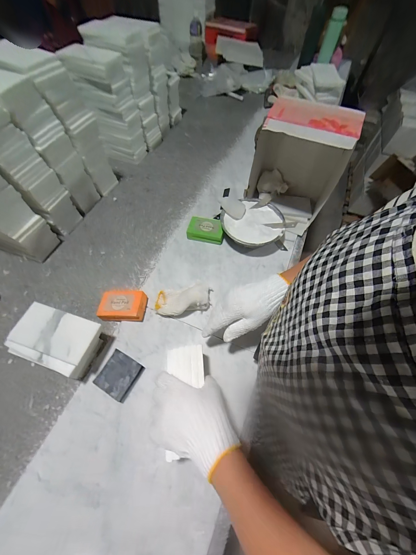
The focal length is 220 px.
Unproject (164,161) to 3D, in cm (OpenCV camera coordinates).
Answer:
(-16.2, -43.3, 82.0)

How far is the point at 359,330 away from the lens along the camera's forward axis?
15.5 cm

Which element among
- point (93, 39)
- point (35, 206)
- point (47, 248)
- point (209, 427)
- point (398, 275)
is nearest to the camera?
point (398, 275)

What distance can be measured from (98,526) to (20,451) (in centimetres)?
18.2

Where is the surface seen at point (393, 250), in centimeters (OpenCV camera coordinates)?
(13.9, -2.0, 16.4)

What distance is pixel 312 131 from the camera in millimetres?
435

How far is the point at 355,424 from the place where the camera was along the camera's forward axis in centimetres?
14.6

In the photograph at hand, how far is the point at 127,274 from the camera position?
556mm

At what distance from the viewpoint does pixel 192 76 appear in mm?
1303

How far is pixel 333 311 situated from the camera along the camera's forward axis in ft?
0.592

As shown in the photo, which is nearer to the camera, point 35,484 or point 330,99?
point 35,484

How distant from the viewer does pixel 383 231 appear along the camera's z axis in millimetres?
183

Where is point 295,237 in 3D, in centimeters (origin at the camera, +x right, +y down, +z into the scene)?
(24.6, -11.2, 61.4)

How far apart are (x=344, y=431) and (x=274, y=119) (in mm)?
531

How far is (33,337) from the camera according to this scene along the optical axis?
1.297ft

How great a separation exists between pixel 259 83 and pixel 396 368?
1563mm

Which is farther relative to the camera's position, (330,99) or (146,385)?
(330,99)

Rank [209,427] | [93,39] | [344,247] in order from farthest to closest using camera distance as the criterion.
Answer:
1. [93,39]
2. [209,427]
3. [344,247]

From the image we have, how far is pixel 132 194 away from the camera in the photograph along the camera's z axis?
2.329ft

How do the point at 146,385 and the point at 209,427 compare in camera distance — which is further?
the point at 146,385

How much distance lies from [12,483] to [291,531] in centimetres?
42.7

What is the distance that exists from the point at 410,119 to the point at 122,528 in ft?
7.758

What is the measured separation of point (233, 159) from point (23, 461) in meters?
0.966
